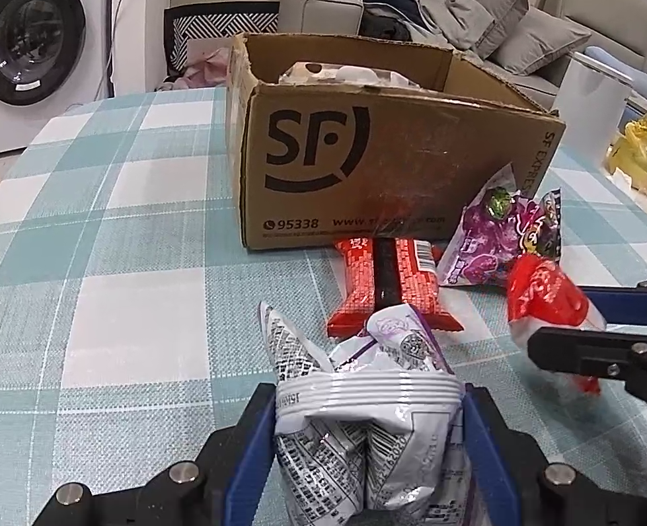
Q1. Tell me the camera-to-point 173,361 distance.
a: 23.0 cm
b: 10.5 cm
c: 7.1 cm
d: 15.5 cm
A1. a: 23.0 cm

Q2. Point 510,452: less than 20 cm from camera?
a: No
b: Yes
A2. b: Yes

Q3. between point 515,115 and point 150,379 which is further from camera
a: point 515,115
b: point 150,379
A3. a: point 515,115

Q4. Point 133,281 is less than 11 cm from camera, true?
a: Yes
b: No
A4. b: No

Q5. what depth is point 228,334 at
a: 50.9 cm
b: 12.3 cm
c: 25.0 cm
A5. c: 25.0 cm

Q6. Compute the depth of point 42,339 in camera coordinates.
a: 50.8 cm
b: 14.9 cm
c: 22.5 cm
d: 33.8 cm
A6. c: 22.5 cm

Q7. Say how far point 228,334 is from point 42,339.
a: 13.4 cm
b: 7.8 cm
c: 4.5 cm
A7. a: 13.4 cm

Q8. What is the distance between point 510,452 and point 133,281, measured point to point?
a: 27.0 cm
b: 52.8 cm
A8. a: 27.0 cm

